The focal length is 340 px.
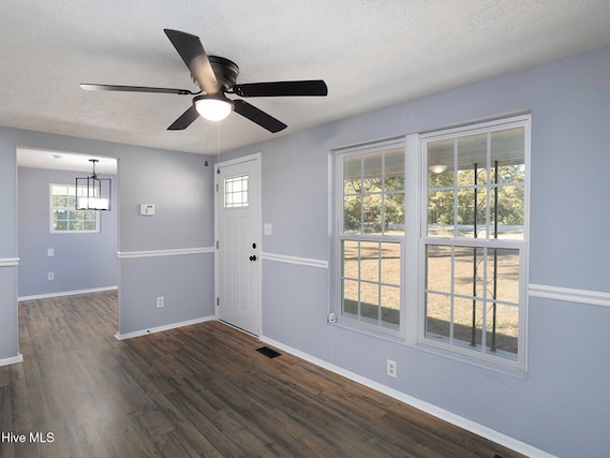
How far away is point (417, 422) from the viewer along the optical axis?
2.38 metres

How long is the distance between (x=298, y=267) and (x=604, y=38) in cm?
274

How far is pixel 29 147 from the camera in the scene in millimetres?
3407

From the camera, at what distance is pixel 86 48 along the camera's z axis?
1800 millimetres

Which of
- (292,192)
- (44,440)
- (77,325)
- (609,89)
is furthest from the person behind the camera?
(77,325)

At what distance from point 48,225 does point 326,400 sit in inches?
235

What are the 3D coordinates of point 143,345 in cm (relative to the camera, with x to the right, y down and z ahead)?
(-182, 132, 377)

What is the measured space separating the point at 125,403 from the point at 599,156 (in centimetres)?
352

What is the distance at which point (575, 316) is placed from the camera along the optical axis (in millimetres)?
1900

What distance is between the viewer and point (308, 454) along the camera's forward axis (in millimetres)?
2076

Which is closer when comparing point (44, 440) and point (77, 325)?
point (44, 440)

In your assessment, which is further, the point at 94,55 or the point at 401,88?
the point at 401,88

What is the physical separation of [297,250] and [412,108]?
1.73 m

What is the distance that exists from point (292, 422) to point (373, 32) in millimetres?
2491

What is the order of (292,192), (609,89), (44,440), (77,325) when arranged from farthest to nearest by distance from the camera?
(77,325)
(292,192)
(44,440)
(609,89)

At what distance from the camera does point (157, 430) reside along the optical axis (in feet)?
7.45

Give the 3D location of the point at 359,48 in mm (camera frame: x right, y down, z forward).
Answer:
(295, -973, 1824)

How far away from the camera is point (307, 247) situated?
3.41 meters

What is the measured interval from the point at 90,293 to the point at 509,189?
270 inches

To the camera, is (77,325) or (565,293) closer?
(565,293)

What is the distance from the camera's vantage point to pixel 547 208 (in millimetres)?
1986

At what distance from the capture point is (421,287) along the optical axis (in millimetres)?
2616

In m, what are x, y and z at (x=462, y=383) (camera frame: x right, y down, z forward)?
(1.08, 1.06, 2.32)
